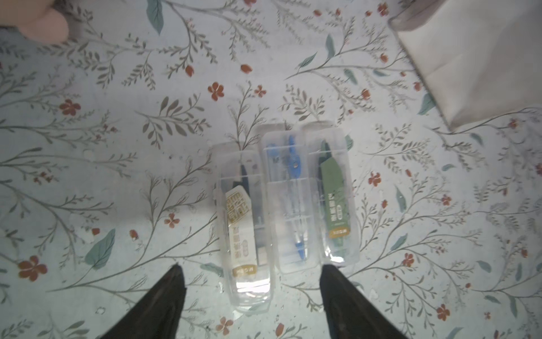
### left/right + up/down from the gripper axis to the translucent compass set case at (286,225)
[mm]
right 27mm; down 37mm

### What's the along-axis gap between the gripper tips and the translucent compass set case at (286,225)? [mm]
72mm

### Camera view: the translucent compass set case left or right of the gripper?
right

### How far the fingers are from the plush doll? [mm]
235mm

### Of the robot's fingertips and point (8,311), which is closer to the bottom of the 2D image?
point (8,311)

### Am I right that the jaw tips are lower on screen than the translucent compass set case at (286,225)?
yes

